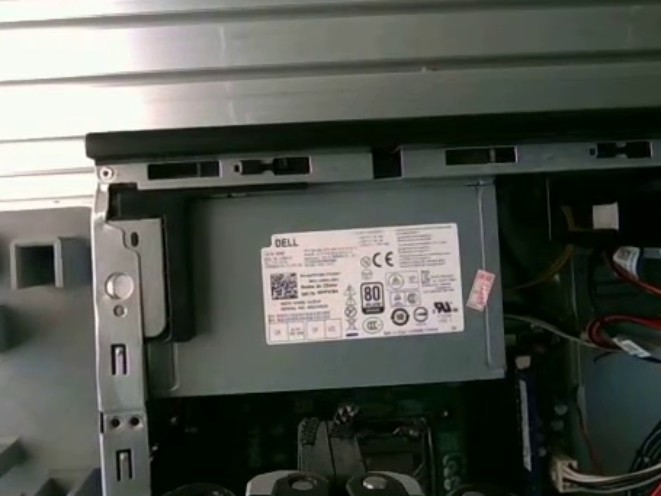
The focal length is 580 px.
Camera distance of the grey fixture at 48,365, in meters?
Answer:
Looks like 0.363 m.
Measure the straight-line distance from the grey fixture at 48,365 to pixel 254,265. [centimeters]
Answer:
Just about 21.9 cm.
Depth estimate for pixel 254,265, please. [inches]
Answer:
Depth: 8.7 in.
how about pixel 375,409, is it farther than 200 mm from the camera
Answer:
Yes
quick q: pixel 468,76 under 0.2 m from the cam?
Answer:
No
